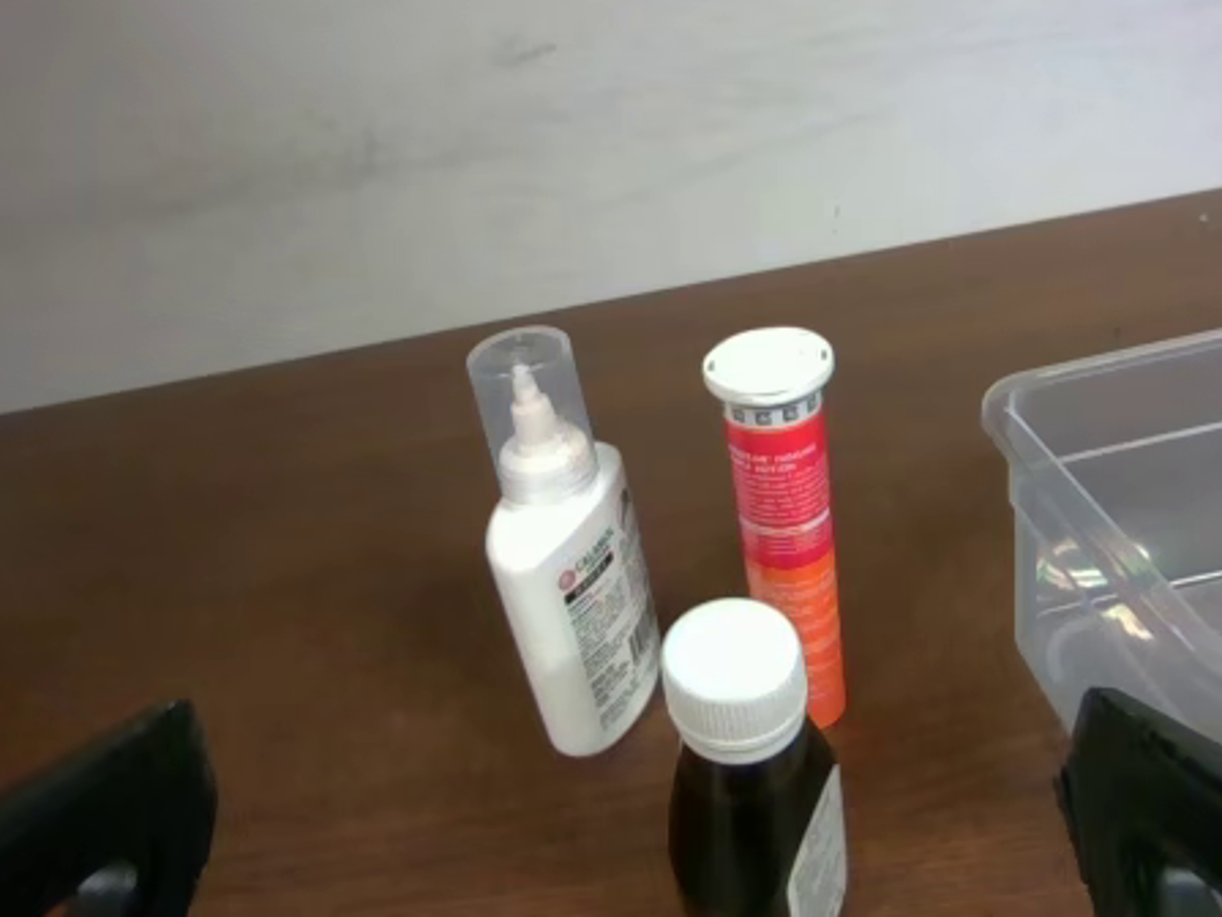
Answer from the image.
Query: Viewed upside down, would the dark bottle at (756, 809) look lower in the photo than the white cap at (732, 645)?
Result: no
Query: To carry the white bottle at (563, 533) over to the dark bottle at (756, 809), should the arm head toward the right side of the frame?
Result: yes
Query: In image coordinates where x increases rightward, what sign, negative or positive, does the horizontal displacement from the white bottle at (563, 533) to the dark bottle at (756, 809) have?
Result: positive
